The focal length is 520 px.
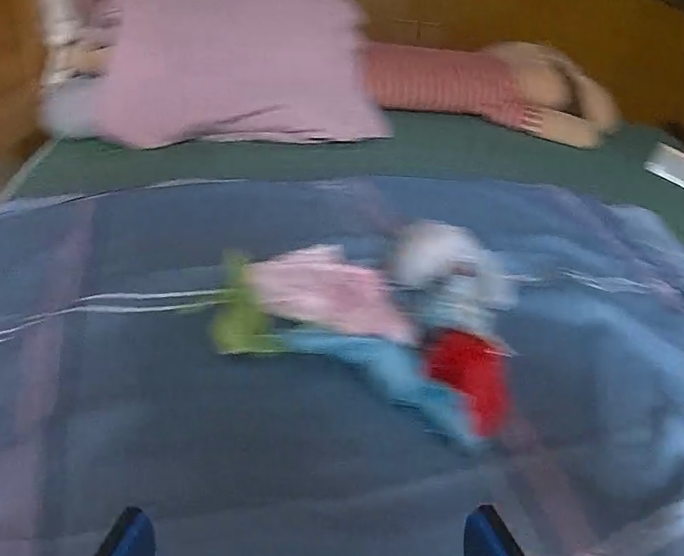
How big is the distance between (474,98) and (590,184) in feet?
1.17

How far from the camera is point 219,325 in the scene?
0.40m

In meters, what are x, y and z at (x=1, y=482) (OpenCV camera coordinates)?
(-0.223, 0.124, 0.269)

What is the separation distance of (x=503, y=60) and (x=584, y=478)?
1085 mm

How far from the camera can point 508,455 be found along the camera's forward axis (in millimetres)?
337

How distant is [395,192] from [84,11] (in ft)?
2.67

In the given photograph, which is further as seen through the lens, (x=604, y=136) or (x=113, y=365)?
(x=604, y=136)

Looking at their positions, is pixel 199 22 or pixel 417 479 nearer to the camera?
pixel 417 479

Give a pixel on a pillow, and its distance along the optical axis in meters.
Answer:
(235,75), 0.836 meters

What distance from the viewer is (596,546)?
27.6cm

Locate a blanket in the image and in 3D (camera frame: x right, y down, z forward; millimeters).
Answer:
(294, 497), at (-28, 131, 295)

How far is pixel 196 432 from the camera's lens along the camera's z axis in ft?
1.07

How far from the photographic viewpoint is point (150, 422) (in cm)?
33.0

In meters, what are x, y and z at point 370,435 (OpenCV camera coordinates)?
(0.020, 0.105, 0.342)

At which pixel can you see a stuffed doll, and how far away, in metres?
(490,83), 1.097 metres

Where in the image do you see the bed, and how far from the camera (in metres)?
[496,151], 0.931 metres

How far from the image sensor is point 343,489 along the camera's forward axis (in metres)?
0.30

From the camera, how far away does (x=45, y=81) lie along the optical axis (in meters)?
0.89

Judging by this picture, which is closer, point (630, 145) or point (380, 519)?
point (380, 519)

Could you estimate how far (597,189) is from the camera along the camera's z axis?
85.2cm

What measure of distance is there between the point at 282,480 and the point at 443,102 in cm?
97.5
